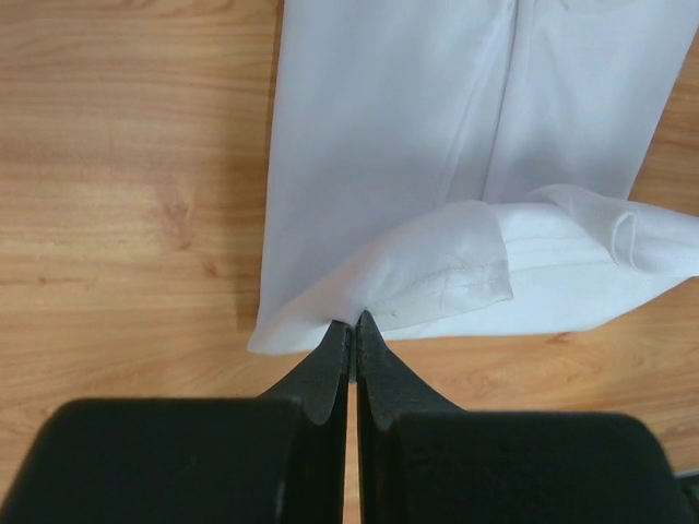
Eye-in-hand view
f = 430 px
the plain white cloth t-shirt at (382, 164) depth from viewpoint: 21.8cm
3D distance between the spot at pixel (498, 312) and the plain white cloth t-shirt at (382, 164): 10.4cm
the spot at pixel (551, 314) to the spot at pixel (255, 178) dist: 18.2cm
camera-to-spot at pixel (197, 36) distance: 17.6cm
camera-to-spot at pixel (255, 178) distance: 20.8cm
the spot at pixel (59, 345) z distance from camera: 21.6cm
